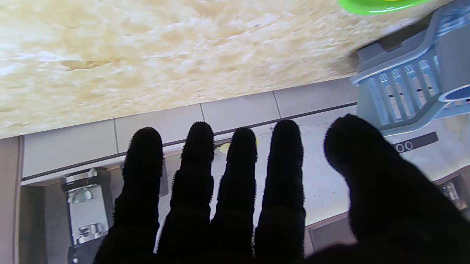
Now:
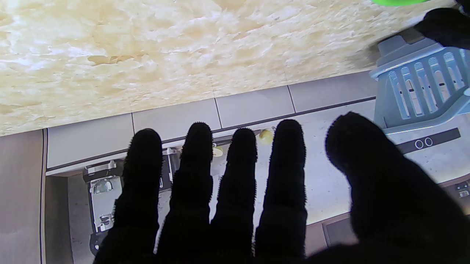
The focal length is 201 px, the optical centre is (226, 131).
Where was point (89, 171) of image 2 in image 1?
[68, 179]
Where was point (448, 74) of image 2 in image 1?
[424, 81]
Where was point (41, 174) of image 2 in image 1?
[15, 184]
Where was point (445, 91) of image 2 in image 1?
[422, 97]
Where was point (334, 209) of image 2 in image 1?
[320, 214]
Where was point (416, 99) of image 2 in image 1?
[395, 104]
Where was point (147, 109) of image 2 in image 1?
[130, 115]
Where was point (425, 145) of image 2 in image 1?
[405, 149]
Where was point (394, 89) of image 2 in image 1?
[373, 95]
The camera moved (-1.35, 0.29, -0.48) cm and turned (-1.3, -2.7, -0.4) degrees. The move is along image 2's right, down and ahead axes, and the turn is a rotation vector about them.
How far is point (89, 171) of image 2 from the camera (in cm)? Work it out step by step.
Same point in image 1: (68, 179)
Lens distortion: small
Without the rotation = (68, 179) rotated by (1.3, 2.7, 0.4) degrees = (83, 172)
Parallax in x = 83 - 89 = -6 px, too small to triangulate
Depth ≈ 49.5 cm
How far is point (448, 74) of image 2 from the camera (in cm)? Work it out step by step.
Same point in image 1: (424, 81)
Lens distortion: too large to triangulate
Depth ≈ 34.0 cm
